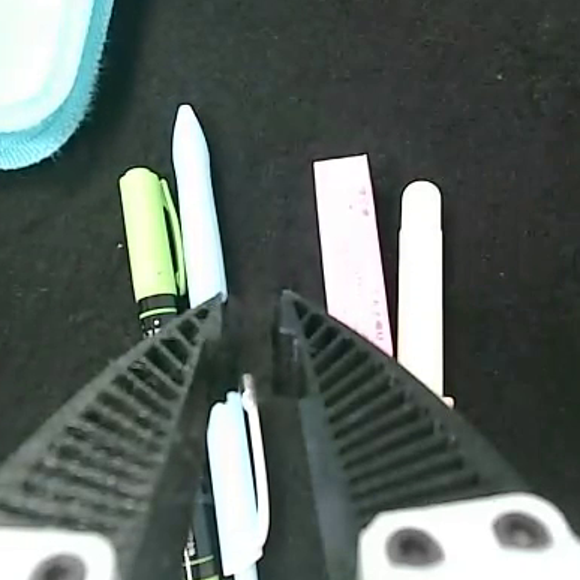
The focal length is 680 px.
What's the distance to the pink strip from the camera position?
195 mm.
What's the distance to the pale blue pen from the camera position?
204 mm.
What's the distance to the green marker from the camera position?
198 mm.
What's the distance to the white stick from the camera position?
195 mm.
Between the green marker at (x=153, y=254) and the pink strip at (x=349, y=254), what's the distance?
57 mm.
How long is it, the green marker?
46 mm.
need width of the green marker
16 mm.
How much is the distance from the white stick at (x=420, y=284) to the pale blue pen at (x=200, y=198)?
70 mm.
